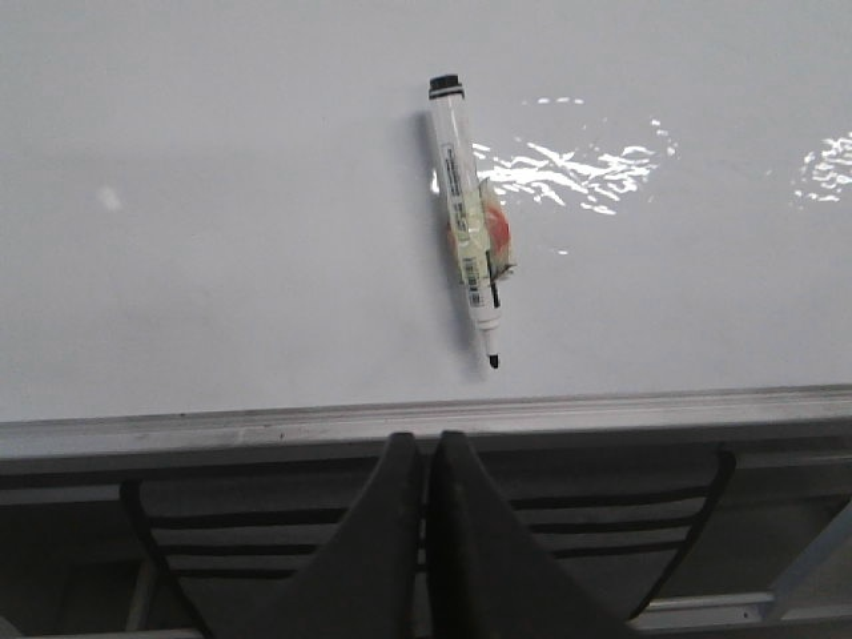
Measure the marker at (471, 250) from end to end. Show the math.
True span ≈ 13.4 cm
Edges: (441, 76), (492, 366)
Span in pixels = √((492 − 441)² + (366 − 76)²) = 294 px
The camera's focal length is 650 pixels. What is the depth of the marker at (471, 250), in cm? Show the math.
Distance = focal length × true span ÷ span in pixels = 650 × 13.4 ÷ 294 = 29.6 cm
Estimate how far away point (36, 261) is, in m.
0.305
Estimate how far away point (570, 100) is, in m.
0.310
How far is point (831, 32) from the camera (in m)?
0.313
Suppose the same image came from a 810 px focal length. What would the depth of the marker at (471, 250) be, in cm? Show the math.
Distance = focal length × true span ÷ span in pixels = 810 × 13.4 ÷ 294 = 36.9 cm
